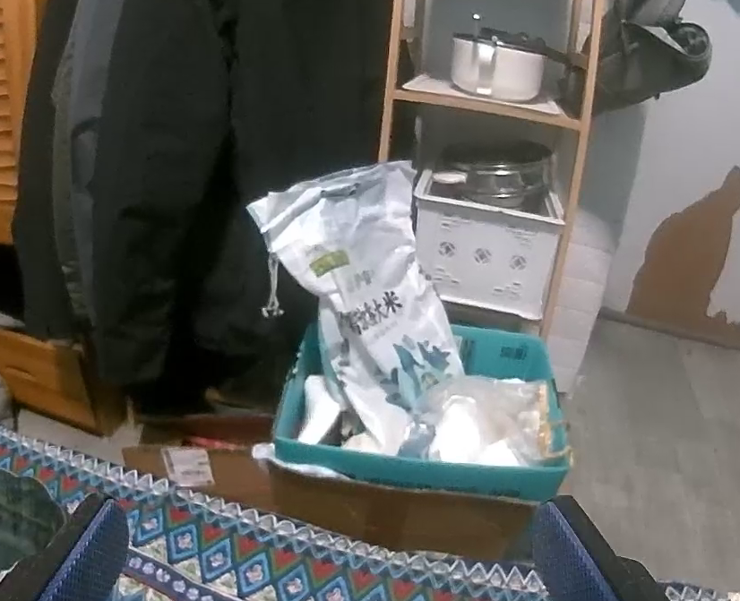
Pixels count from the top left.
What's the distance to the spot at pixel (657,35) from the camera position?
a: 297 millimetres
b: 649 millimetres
b
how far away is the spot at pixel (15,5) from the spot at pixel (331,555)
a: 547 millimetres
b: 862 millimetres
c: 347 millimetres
b
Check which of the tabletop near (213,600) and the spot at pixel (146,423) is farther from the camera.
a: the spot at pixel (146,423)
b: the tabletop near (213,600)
a
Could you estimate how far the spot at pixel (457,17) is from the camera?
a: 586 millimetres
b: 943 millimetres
b
